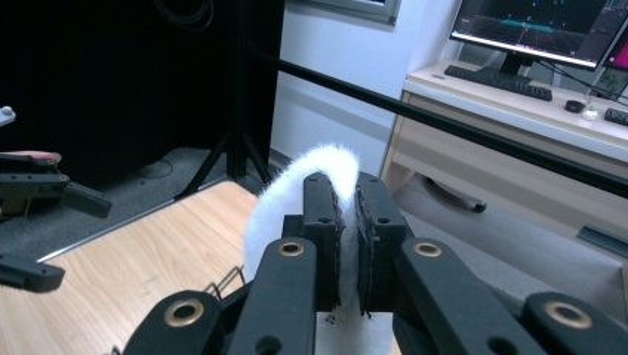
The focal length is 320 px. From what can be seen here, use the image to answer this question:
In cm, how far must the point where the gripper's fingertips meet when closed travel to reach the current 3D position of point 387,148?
144.8

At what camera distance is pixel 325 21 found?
4.721 feet

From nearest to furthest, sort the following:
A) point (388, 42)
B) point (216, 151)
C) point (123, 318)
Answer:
point (123, 318)
point (388, 42)
point (216, 151)

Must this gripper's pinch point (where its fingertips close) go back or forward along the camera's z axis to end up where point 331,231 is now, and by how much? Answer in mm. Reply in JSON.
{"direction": "back", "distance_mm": 33}

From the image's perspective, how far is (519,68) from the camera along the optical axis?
1.46 meters

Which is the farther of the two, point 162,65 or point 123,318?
point 162,65

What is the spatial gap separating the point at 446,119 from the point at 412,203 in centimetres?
89.0

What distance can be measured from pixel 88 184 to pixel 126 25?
2.340 feet

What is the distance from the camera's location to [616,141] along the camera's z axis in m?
1.01

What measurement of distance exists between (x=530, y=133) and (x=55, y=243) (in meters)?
1.88

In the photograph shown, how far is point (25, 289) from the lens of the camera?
22.5 cm

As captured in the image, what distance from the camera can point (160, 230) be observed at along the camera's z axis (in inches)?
24.18

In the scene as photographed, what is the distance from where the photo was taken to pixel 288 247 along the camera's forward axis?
7.1cm

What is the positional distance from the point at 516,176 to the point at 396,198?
27.05 inches

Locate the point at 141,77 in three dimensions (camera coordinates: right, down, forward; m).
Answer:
(-0.748, -0.434, 1.393)

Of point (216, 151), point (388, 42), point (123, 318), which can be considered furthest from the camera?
point (216, 151)

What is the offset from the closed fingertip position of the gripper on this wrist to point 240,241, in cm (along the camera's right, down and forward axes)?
(-14.8, 11.7, 50.3)

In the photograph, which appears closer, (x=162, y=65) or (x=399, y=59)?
(x=399, y=59)

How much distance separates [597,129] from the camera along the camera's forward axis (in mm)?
1046

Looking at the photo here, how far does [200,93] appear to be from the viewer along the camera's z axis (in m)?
1.66

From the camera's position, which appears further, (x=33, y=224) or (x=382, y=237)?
(x=33, y=224)

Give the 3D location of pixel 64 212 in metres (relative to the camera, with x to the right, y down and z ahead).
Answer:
(-1.131, 0.160, 1.450)

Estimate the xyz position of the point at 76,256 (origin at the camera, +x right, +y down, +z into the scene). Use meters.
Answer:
(-0.401, 0.135, 0.540)

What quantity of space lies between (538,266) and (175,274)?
1637mm

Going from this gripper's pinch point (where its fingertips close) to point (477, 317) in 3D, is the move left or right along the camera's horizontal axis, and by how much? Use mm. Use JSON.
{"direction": "right", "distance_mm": 17}

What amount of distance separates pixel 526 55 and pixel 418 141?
1.870 feet

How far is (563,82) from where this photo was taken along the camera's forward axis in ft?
5.09
